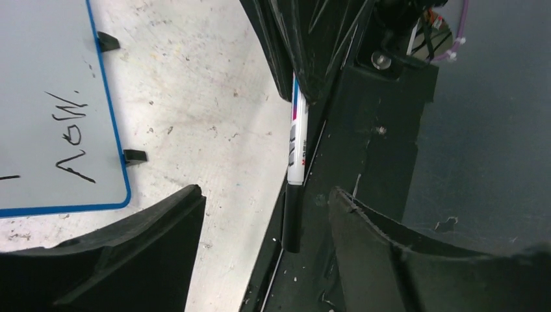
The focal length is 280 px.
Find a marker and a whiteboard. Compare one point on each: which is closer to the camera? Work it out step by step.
Marker: at (299, 114), depth ≈ 16.5 cm
Whiteboard: at (62, 158), depth ≈ 24.4 cm
Comparison: 16.5 < 24.4
Answer: marker
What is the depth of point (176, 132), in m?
0.35
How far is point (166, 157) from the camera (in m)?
0.35
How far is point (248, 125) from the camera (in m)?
0.37
